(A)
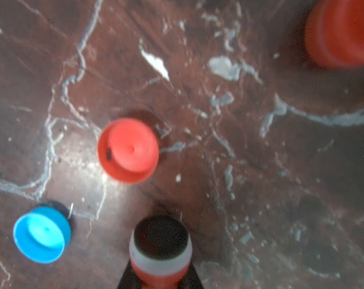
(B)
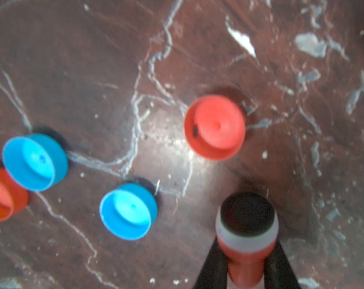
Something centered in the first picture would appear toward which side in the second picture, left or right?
right
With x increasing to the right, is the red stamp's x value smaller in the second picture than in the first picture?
no
